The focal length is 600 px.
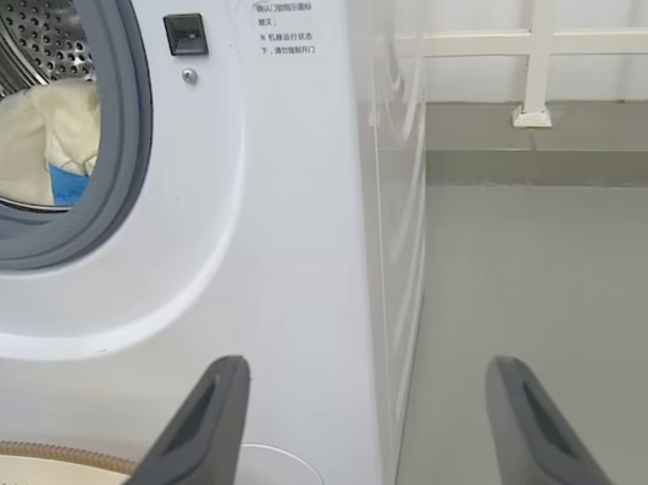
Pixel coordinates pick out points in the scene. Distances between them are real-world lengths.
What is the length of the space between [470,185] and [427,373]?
1.659 ft

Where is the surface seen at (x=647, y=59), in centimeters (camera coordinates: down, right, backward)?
(-34.6, 60.9, -111.6)

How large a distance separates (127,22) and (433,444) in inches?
19.07

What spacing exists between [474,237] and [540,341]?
26.5 cm

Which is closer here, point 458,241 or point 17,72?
point 17,72

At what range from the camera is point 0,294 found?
0.47 meters

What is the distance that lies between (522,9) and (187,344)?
2.912 ft

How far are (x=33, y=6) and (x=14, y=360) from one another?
1.325ft

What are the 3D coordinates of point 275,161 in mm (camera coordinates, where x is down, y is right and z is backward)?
(-44, -27, -334)

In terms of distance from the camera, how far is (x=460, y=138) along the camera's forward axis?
1.09m

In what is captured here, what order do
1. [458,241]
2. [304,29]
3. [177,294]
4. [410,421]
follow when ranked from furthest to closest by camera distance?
[458,241]
[410,421]
[177,294]
[304,29]

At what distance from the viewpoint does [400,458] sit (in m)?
0.60

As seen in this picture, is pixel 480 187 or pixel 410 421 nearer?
pixel 410 421

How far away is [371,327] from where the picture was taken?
1.279 feet

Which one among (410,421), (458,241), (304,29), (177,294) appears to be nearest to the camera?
(304,29)

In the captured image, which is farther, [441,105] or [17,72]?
[441,105]

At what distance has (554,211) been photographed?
1008 millimetres

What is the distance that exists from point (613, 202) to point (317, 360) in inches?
31.34

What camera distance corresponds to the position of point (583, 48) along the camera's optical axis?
1.01m

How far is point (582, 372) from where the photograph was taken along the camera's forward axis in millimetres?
684

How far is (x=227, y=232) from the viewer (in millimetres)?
371

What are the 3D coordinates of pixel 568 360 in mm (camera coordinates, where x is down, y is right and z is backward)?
(141, 293, -701)

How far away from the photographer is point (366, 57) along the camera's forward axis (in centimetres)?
31.9
